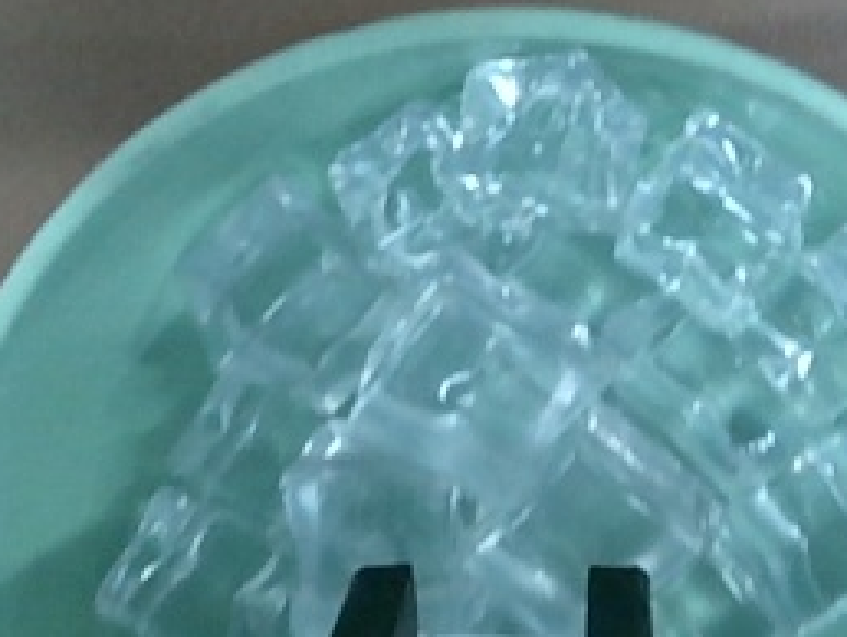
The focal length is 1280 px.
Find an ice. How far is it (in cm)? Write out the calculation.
Location: (710, 228)
Opposite edges: (666, 291), (768, 154)
Apparent size = √((768 - 666)² + (291 - 154)²) = 171 px
True size ≈ 2.3 cm
Depth = focal length × true size / apparent size = 1280 × 2.3 / 171 = 17.2 cm
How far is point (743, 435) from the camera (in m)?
0.172
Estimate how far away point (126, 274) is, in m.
0.154
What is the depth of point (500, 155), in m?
0.163
